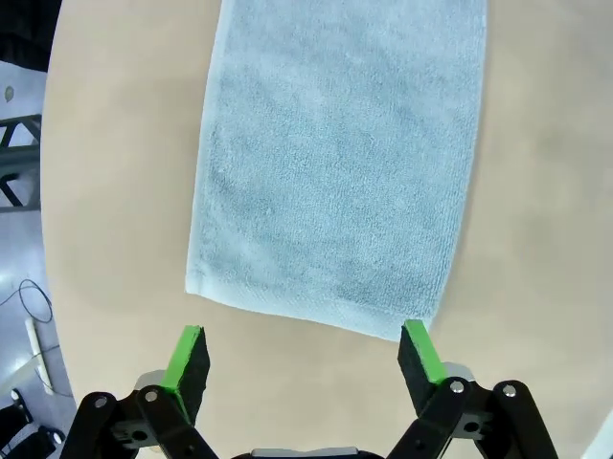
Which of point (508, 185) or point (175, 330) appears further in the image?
point (175, 330)

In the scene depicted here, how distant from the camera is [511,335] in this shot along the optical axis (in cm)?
22.7

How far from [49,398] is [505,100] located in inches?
88.28

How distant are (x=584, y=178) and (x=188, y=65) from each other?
0.29m

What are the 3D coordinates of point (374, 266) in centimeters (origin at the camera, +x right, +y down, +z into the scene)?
(4.6, 2.1, 22.4)

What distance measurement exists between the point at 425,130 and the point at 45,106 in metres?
0.30

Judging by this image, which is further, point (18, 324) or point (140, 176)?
point (18, 324)

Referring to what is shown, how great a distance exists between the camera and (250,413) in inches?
10.34

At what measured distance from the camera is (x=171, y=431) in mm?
77

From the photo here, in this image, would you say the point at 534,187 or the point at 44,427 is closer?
the point at 534,187

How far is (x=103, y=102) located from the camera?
0.21 m

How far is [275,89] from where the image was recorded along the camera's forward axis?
0.20 metres

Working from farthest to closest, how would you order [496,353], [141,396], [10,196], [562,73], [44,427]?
[44,427] > [10,196] > [496,353] > [562,73] > [141,396]

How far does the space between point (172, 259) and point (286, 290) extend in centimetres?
8.5

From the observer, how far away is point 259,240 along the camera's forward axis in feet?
0.75

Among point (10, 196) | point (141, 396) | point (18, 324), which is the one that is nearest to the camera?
point (141, 396)

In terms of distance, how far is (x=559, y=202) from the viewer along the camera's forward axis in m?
0.20

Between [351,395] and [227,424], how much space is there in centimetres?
11.4

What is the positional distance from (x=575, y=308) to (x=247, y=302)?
260 millimetres

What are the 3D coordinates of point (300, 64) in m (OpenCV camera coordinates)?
(-0.003, -0.107, 0.200)

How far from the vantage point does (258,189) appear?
0.22 metres

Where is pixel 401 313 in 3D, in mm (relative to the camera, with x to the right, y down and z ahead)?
(67, 54, 230)

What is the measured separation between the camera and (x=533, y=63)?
0.18m
